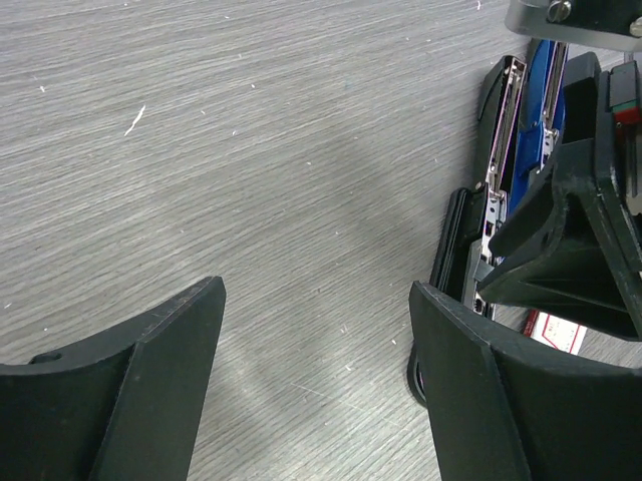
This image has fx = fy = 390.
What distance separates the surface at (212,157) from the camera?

Roughly 25.4 centimetres from the viewpoint.

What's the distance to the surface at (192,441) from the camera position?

11.4 centimetres.

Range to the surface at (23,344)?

Roughly 19.3 centimetres.

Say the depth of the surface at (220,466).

19.9 centimetres.

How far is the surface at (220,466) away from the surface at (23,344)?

About 11.6 centimetres, straight-line.

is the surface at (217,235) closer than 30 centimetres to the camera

Yes.

